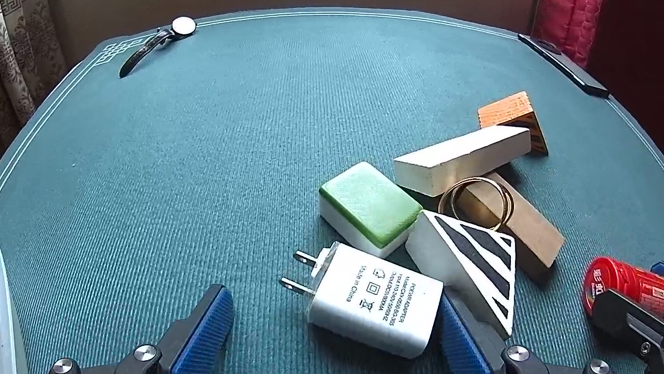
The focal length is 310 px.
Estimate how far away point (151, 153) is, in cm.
17.8
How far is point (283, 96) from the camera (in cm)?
21.7
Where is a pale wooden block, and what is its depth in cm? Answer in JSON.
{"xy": [538, 239], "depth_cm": 12.8}
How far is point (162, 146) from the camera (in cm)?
18.2
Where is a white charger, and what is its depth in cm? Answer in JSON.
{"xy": [379, 303], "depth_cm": 10.0}
